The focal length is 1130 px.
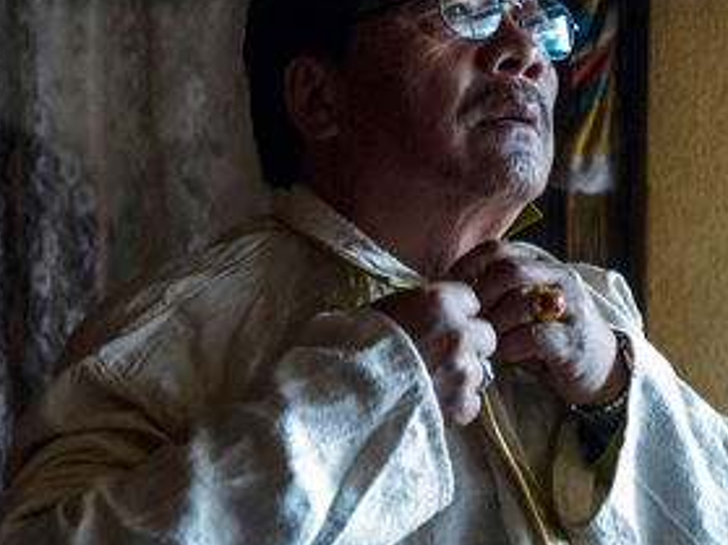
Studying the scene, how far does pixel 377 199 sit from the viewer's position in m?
1.10

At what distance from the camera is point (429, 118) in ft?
3.47

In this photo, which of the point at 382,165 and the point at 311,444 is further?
the point at 382,165

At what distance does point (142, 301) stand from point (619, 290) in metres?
0.52

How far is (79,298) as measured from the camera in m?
1.92

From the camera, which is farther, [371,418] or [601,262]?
[601,262]

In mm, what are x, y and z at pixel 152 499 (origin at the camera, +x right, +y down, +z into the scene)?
(-156, 167, 835)

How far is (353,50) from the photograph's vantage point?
111 cm

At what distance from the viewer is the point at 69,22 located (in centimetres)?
188

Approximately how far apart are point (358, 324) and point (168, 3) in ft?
3.71

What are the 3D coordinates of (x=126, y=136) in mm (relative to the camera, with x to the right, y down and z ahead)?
(-402, -231, 1904)

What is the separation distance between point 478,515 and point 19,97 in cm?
120

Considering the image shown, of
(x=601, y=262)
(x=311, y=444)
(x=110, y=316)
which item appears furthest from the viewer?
(x=601, y=262)

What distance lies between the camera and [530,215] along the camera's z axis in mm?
1198

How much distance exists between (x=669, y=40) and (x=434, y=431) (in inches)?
37.8

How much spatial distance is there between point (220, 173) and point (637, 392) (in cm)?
105

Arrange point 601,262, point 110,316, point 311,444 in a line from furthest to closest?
1. point 601,262
2. point 110,316
3. point 311,444

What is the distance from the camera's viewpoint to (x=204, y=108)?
189cm

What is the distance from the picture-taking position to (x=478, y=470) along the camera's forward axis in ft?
3.45

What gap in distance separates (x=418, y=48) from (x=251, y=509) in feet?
1.57

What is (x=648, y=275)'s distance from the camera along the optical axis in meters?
1.66

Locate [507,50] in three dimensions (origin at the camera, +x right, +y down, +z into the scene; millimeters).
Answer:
(138, -213, 1080)

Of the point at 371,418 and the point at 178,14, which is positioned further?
the point at 178,14
